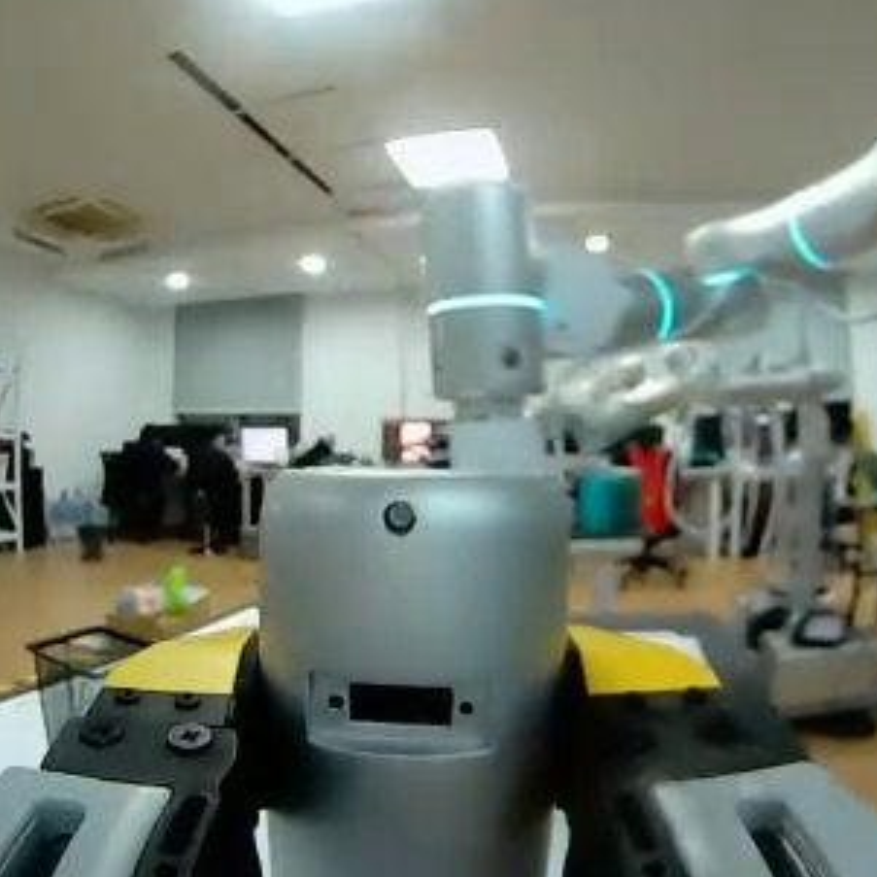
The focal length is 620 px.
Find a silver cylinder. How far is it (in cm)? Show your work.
Position in the image: (476, 228)
Opposite edges: (479, 183), (489, 410)
Span in pixels = √((489 − 479)² + (410 − 183)²) = 227 px
Physical span ≈ 18.9 cm
Distance from the camera = focal length × physical span ÷ span in pixels = 620 × 18.9 ÷ 227 = 51.6 cm
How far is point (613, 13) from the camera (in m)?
2.090
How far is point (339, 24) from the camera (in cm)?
220.1
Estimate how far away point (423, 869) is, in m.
0.068
